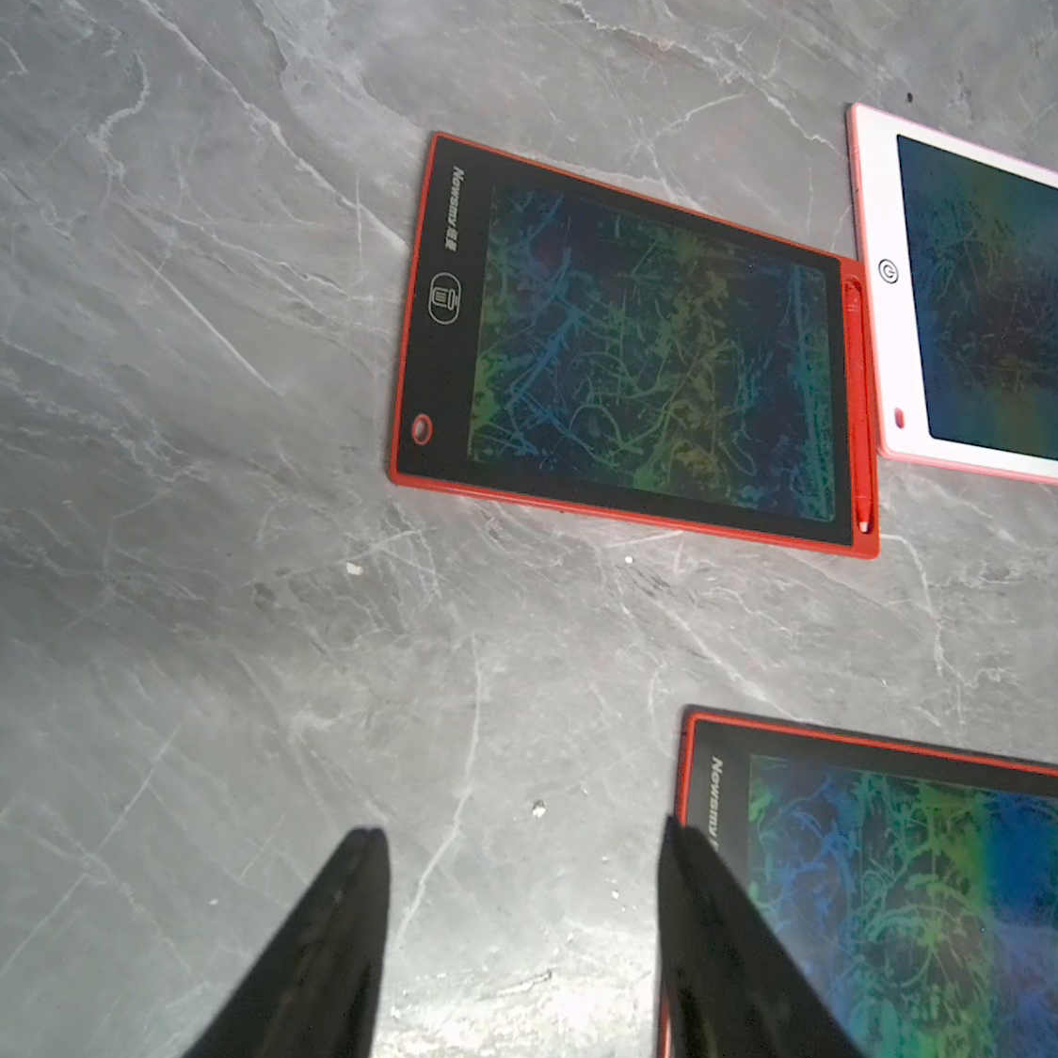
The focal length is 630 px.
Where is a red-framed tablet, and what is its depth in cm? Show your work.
Location: (636, 355)
Endpoints: (626, 518), (676, 207)
Size in pixels = √((676 - 626)² + (518 - 207)²) = 315 px
Physical size ≈ 14.2 cm
Depth = focal length · physical size / size in pixels = 630 · 14.2 / 315 = 28.4 cm
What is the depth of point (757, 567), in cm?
27.4
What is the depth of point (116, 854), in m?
0.188
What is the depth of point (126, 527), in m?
0.206
